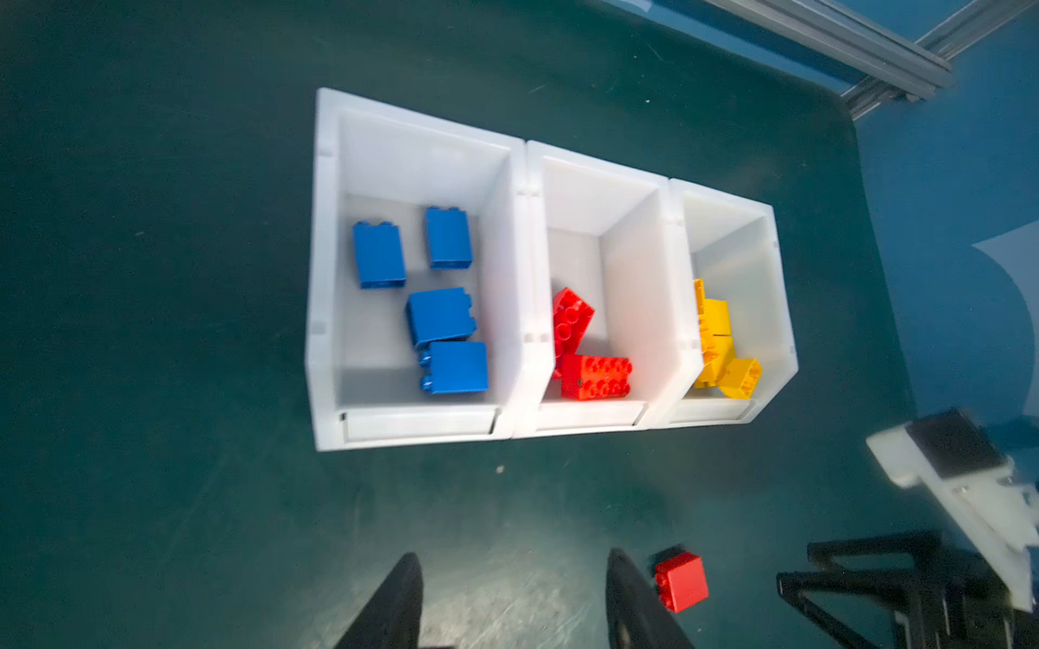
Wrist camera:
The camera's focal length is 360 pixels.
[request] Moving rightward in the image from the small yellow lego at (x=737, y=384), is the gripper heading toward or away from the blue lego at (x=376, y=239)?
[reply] Away from.
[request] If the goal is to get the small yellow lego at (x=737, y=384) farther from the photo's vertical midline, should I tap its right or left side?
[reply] Left.
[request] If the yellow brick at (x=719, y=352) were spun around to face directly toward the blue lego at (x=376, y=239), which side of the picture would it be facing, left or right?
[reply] Left.
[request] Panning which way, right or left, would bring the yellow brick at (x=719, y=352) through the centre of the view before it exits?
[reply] Right.
